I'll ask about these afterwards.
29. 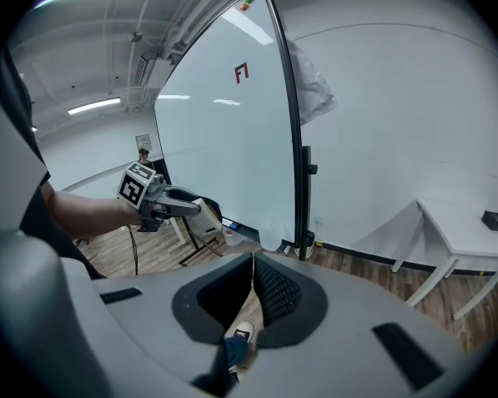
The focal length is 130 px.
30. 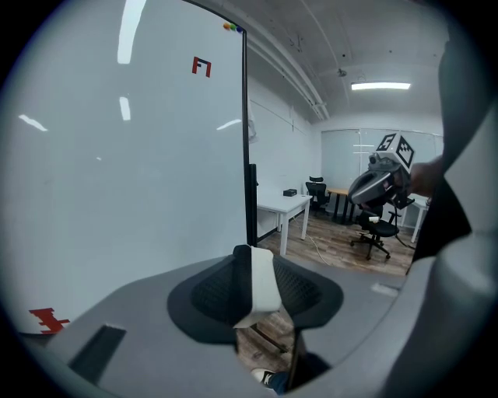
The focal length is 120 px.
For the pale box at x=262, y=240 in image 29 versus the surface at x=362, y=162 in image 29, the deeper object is the surface at x=362, y=162 in image 29.
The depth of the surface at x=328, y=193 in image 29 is 1072 mm.
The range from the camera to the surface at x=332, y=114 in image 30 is 2509 mm.
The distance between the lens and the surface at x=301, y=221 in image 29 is 350 mm.
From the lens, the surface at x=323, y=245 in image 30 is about 1694 mm away.
